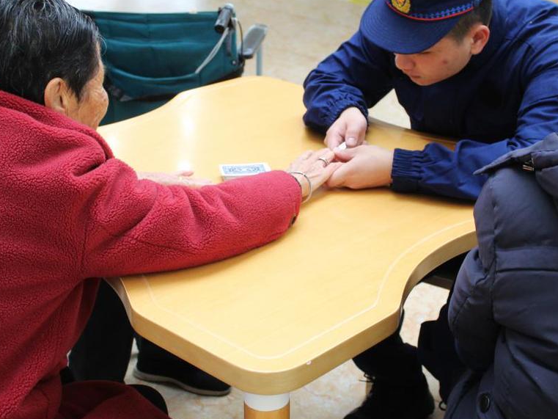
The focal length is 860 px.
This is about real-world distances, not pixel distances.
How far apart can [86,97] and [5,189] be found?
257mm

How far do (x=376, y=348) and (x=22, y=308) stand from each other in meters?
1.04

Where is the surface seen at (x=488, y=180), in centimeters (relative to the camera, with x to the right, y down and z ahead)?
(31, -4, 126)

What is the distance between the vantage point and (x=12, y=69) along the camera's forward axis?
4.46 ft

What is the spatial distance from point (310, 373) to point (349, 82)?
3.62 feet

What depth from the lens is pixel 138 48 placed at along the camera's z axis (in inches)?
114

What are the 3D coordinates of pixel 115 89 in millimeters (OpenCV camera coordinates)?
(-551, -405, 2897)

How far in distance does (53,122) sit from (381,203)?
2.33 ft

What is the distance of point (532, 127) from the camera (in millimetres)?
1809

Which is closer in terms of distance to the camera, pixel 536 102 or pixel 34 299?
pixel 34 299

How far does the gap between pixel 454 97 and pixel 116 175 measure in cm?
95

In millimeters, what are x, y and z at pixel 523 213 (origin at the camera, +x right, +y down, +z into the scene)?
(338, 6, 1185)

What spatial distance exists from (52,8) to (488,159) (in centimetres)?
91

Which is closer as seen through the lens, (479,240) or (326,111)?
(479,240)

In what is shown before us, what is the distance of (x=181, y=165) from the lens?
75.0 inches

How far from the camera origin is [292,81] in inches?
189

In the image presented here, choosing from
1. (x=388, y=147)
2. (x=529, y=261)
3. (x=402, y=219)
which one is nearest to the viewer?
(x=529, y=261)

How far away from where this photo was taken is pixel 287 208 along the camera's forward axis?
1.61 m

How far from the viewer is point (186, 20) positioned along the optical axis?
295 cm

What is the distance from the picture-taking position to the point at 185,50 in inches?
115

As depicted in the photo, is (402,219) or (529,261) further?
(402,219)

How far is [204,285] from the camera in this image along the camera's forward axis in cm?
146

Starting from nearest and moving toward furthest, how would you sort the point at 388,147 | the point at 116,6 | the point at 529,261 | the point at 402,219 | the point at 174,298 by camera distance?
the point at 529,261, the point at 174,298, the point at 402,219, the point at 388,147, the point at 116,6
